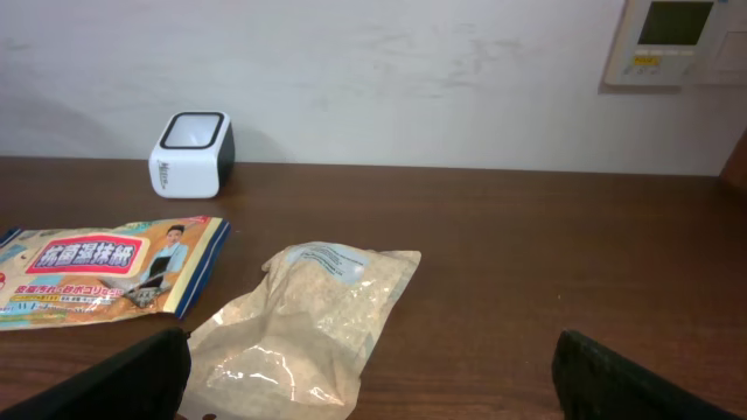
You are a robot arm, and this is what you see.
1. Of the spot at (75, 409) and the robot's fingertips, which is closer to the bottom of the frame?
The spot at (75, 409) is nearer the bottom of the frame than the robot's fingertips.
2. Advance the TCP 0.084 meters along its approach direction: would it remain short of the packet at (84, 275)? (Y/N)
Y
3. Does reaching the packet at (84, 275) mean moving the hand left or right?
I'm going with left.
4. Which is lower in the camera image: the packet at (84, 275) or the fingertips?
In the camera image, the fingertips appear lower than the packet at (84, 275).
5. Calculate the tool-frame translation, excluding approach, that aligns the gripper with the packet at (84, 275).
You'd move 0.250 meters left and 0.118 meters down.
